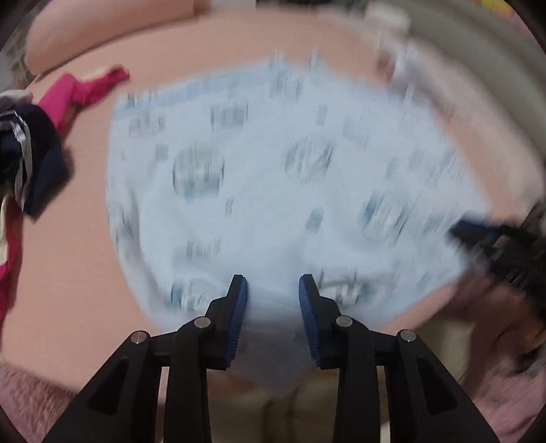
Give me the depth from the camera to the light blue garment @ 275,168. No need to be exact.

About 15 cm.

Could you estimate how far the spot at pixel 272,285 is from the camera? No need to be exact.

About 12 cm.

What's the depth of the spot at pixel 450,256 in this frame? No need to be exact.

About 14 cm.

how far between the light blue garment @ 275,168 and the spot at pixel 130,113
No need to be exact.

About 17 cm.

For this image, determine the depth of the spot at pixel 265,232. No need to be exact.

About 13 cm.

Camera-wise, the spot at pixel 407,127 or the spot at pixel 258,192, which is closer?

The spot at pixel 258,192.

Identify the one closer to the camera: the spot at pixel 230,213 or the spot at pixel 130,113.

The spot at pixel 230,213.

